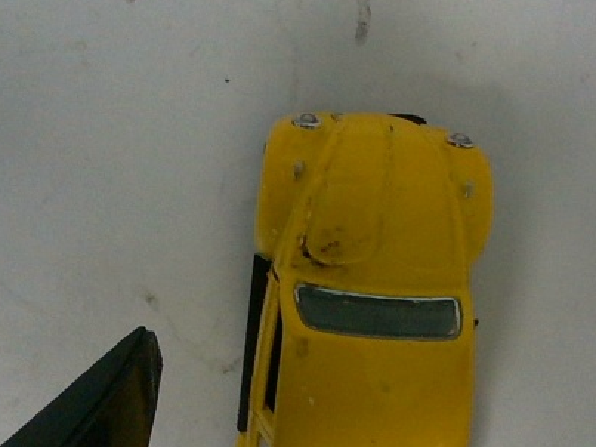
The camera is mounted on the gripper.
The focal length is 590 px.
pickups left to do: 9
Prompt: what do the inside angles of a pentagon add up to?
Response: 540 degrees

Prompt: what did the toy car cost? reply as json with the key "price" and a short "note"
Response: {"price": null, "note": "can't tell the price from a photo"}

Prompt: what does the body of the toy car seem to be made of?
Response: it looks like painted metal or hard plastic.

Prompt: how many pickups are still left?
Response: 9 pickups

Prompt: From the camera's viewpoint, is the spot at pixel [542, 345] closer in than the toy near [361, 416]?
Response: no

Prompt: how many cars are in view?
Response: there's just one car in view.

